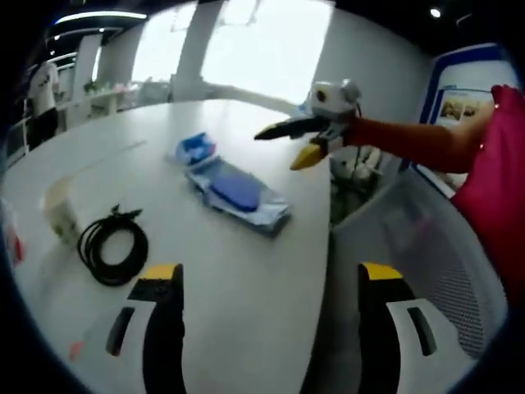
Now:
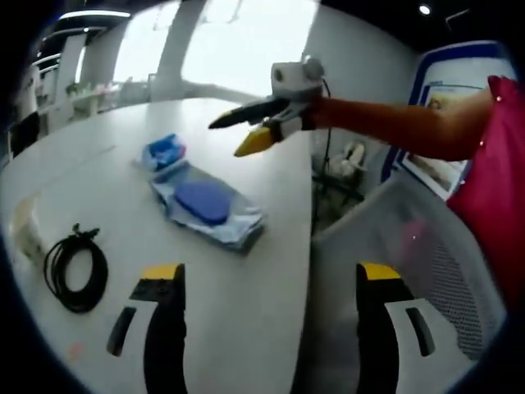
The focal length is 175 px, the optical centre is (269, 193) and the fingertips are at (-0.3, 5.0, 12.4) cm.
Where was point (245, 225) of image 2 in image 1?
[275, 212]
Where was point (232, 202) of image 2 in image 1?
[262, 193]
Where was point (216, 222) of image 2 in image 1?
[249, 209]
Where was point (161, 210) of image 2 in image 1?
[198, 197]
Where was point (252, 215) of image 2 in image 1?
[279, 205]
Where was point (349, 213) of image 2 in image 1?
[362, 208]
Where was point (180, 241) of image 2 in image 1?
[216, 224]
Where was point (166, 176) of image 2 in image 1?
[201, 169]
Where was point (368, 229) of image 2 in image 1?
[380, 222]
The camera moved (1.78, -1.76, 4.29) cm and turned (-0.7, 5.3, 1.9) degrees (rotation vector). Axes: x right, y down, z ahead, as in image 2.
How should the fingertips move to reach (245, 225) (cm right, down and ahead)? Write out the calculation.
Same point in image 1: (275, 212)
Lens distortion: small
Without the rotation = (275, 212) rotated by (0.7, -5.3, -1.9) degrees = (259, 210)
Shift in y = 210 - 225 = -15 px
Pixels from centre = 210 - 193 = 17 px
Depth = (focal length * move down - pixels from centre * move ahead) / shift = (175 * (-1.76) - 17 * 4.29) / (-15) = (-308 - 72.93) / (-15) = -380.93 / (-15) = 25.4 cm
Right of the camera: about -3.5 cm
Down from the camera: about 4.9 cm
Offset = (right, down, depth) - fingertips = (-3.5, 4.9, 25.4) - (-0.3, 5.0, 12.4) = (-3.2, -0.1, 13.0) cm
Would closing now pinch that exact spot? no
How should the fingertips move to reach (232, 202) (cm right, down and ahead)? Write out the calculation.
Same point in image 1: (262, 193)
Lens distortion: small
Without the rotation = (262, 193) rotated by (0.7, -5.3, -1.9) degrees = (246, 191)
Shift in x = 246 - 232 = 14 px
Pixels from centre = 246 - 269 = -23 px
Depth = (focal length * move right - pixels from centre * move ahead) / shift = (175 * 1.78 - (-23) * 4.29) / 14 = (311.5 - (-98.67)) / 14 = 410.17 / 14 = 29.3 cm
Right of the camera = (x - centre x) * depth / focal length = (232 - 269) * 29.3 / 175 = -6.2 cm
Down from the camera = (y - centre y) * depth / focal length = (202 - 193) * 29.3 / 175 = 1.5 cm
Offset = (right, down, depth) - fingertips = (-6.2, 1.5, 29.3) - (-0.3, 5.0, 12.4) = (-5.9, -3.5, 16.9) cm
Would closing now pinch that exact spot? no
